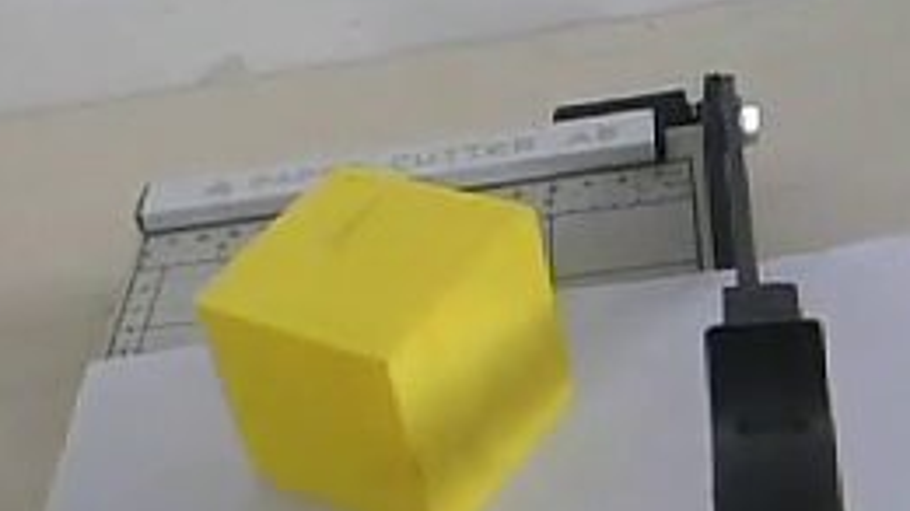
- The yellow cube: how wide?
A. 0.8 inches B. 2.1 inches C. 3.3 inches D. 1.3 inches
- C
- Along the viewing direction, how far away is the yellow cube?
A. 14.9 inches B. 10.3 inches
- A
